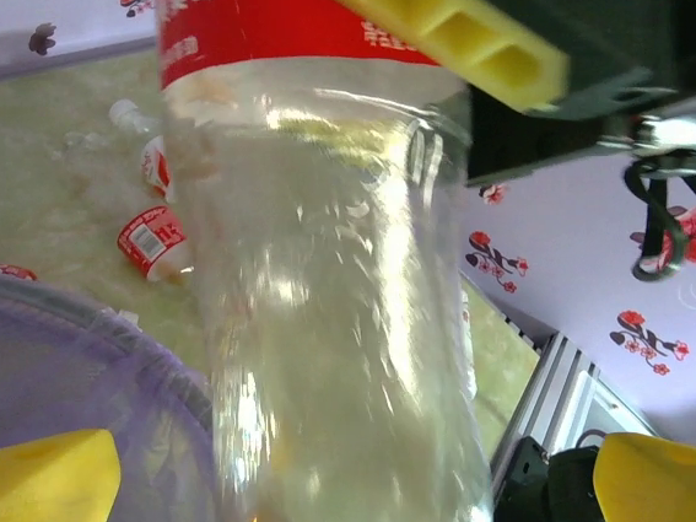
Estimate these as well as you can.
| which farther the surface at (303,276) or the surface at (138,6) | the surface at (138,6) |
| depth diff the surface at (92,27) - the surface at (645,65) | 53.5 cm |
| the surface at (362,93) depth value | 8.2 cm |
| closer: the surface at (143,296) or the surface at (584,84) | the surface at (584,84) |
